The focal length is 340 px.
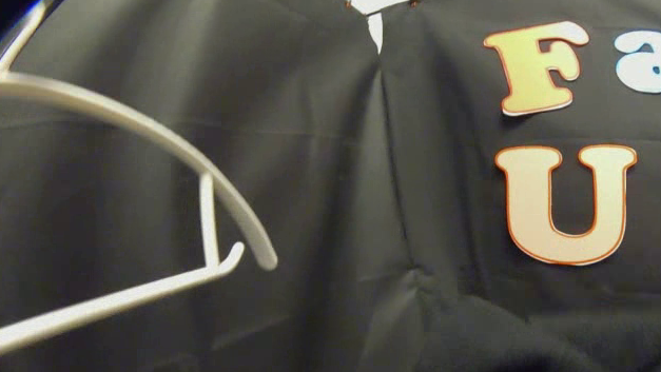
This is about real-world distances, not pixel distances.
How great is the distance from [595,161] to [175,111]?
2.876ft

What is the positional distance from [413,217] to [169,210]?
0.719 metres

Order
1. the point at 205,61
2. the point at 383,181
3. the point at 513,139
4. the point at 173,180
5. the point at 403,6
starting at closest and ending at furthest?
1. the point at 173,180
2. the point at 205,61
3. the point at 513,139
4. the point at 383,181
5. the point at 403,6

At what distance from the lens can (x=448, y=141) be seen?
0.943 metres

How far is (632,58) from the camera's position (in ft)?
1.866

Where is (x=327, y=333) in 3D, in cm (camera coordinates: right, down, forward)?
(-2.0, 34.4, 64.4)

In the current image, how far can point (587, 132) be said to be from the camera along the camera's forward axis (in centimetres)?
64.9

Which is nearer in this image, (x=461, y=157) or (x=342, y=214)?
(x=342, y=214)

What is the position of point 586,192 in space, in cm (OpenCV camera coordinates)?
(59.7, -1.5, 63.6)

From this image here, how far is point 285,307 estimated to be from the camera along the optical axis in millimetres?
578

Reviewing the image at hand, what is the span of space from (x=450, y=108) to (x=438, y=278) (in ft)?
1.911

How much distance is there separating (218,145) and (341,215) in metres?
0.349

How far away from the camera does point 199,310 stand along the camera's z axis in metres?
0.445

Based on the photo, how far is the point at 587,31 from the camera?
2.178 feet

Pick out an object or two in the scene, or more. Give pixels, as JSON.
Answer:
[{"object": "black garment", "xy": [551, 368]}]

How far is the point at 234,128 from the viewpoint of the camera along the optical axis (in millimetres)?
591

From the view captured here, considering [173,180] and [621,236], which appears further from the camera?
[621,236]

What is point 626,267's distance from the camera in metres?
0.533
